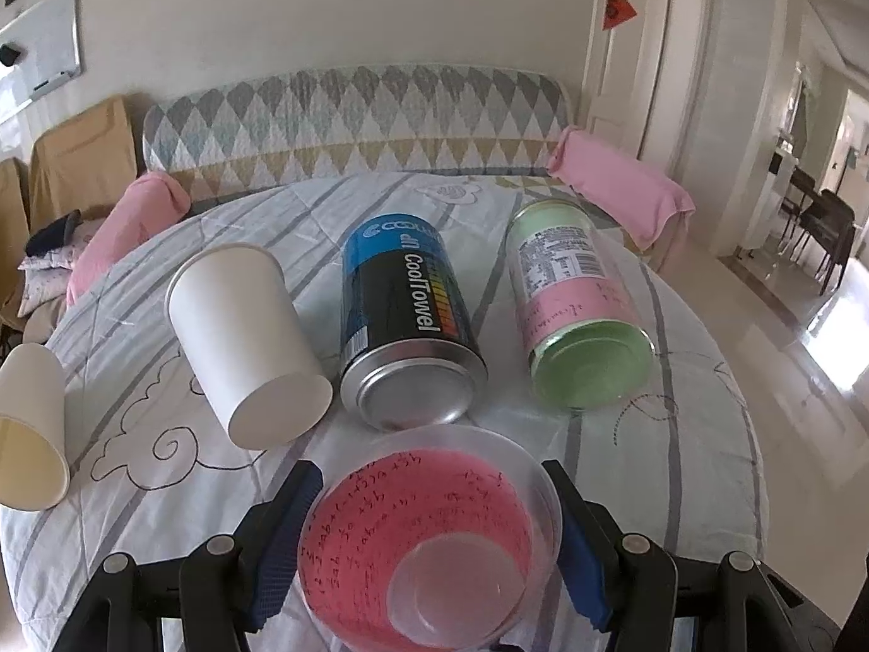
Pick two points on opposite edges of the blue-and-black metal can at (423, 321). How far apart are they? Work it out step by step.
Physical span ≈ 5.6 cm
Edge pixels: (342, 321), (469, 321)
Span in the image = 469 - 342 = 127 px
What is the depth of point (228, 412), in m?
0.137
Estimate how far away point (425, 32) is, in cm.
100.6
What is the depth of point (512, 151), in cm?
126.0
